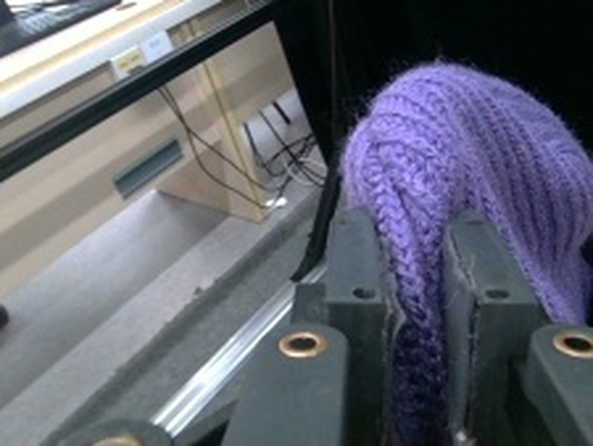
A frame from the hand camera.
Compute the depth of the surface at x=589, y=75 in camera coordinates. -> I'd say 122.6 centimetres.
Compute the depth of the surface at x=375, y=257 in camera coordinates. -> I'd say 8.7 centimetres.
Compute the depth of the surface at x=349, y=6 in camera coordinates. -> I'd say 138.0 centimetres.
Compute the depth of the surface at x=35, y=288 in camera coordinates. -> I'd say 193.4 centimetres.
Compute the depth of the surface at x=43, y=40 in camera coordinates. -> I'd say 142.2 centimetres.
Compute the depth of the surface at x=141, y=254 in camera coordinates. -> I'd say 191.8 centimetres.
